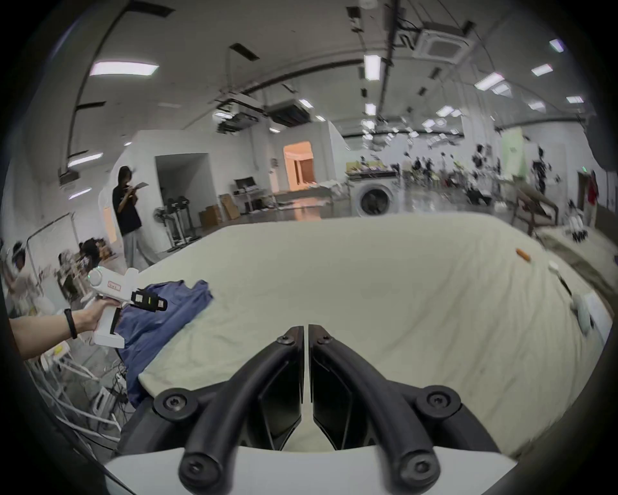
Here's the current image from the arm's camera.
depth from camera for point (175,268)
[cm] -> around 74.5cm
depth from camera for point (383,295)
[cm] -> around 39.7cm
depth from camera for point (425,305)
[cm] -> around 32.9cm
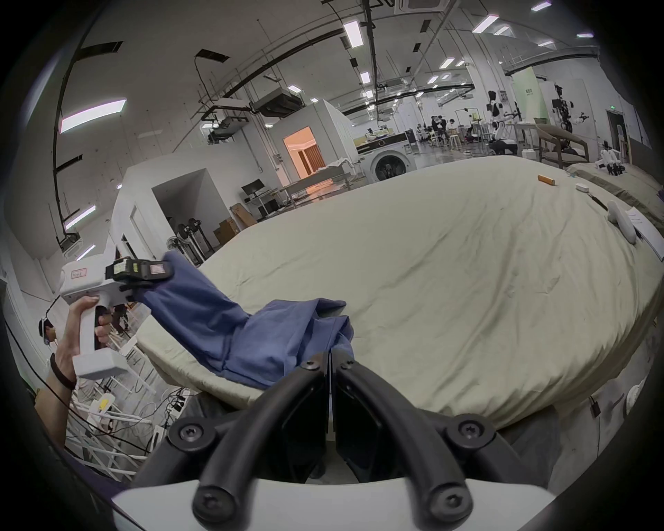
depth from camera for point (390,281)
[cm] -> around 32.1cm
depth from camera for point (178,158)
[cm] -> around 371.5cm
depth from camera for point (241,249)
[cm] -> around 95.7cm
